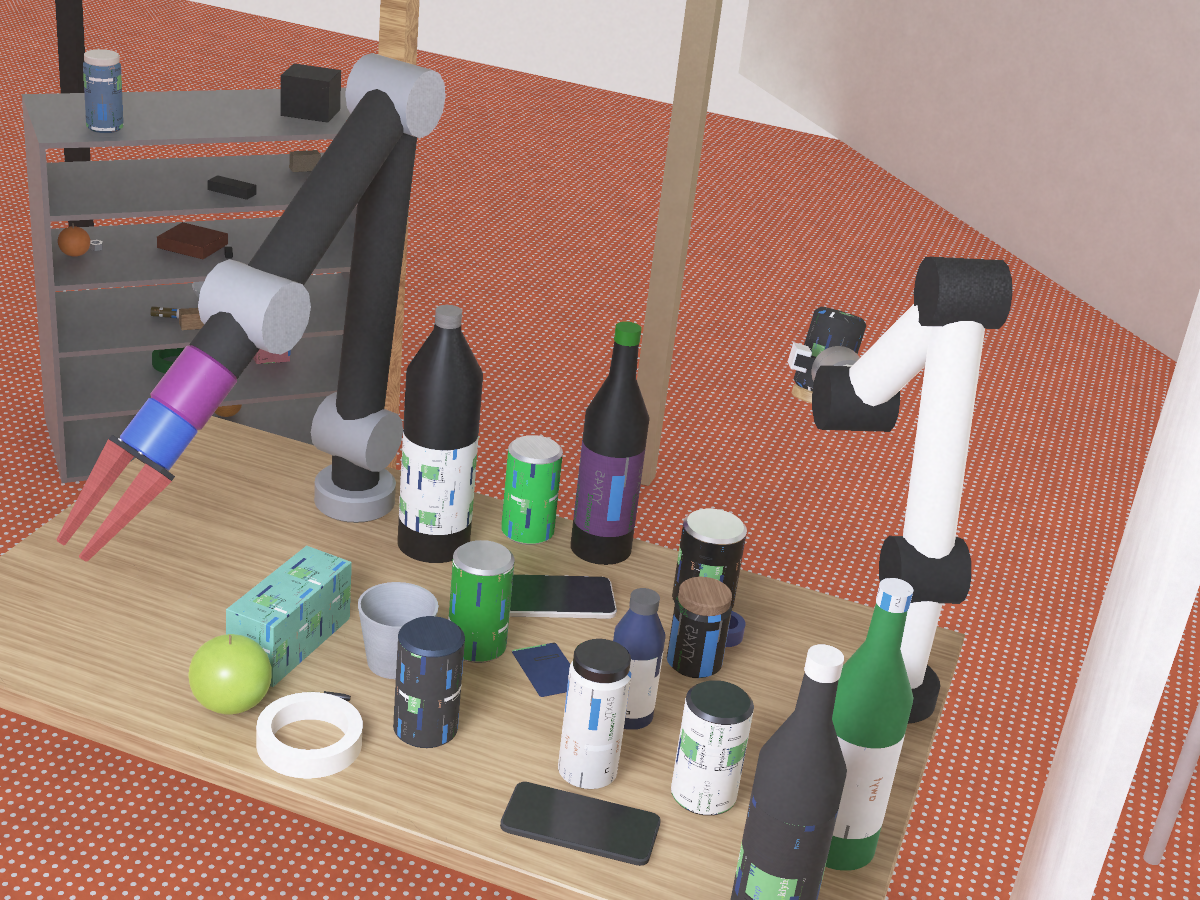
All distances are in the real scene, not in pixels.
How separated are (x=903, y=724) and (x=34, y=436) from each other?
101.52 inches

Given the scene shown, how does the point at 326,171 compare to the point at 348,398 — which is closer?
the point at 326,171

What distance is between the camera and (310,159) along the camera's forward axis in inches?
135.43

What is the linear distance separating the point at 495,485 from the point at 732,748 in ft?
6.753

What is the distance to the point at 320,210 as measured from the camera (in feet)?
5.504

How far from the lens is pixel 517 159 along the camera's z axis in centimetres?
544.1

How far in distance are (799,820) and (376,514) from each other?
79.8 cm

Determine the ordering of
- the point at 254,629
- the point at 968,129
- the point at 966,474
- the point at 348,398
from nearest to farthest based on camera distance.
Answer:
1. the point at 254,629
2. the point at 348,398
3. the point at 966,474
4. the point at 968,129

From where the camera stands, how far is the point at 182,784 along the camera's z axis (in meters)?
2.627

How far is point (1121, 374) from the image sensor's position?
174.35 inches

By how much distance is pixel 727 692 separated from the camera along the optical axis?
5.117 ft

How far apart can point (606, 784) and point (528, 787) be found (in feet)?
0.257

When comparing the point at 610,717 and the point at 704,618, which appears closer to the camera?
the point at 610,717

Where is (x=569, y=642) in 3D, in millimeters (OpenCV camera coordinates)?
(-34, 216, 1810)

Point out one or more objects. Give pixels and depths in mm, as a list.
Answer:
- phone (581,823): 1544 mm

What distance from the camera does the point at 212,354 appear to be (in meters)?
1.596

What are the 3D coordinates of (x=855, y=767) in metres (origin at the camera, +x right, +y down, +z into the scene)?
(0.234, 0.291, 1.476)

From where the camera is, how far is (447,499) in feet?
6.166
